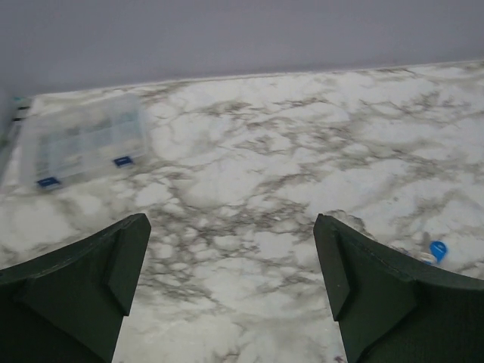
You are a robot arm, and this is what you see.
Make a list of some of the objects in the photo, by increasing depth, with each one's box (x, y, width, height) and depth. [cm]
small blue plastic object: [430, 240, 18, 23], 41.2 cm
small blue plastic object: [37, 177, 24, 11], 45.7 cm
small blue plastic object: [113, 156, 20, 11], 46.6 cm
clear plastic organizer box: [20, 95, 127, 94], 48.2 cm

